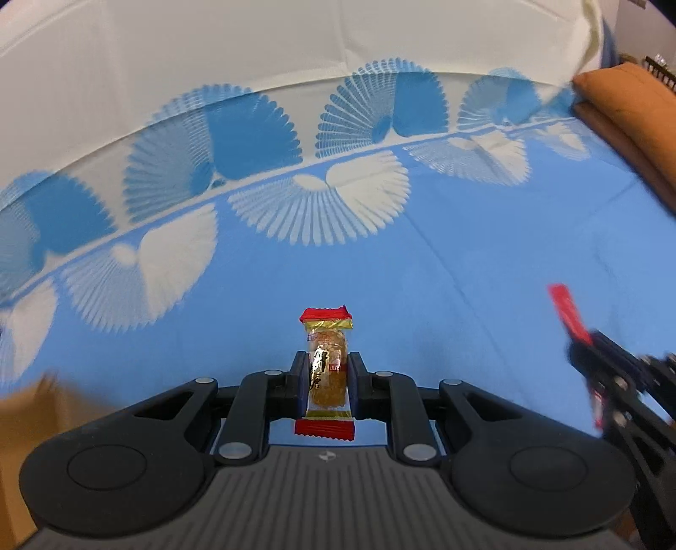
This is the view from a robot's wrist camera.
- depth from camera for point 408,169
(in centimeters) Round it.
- 46 cm
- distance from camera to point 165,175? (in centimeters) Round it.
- 37 cm
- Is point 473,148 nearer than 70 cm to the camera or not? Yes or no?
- yes
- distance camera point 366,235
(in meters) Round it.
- 0.39 m
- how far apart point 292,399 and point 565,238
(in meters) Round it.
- 0.48 m
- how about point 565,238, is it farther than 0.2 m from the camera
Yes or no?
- yes
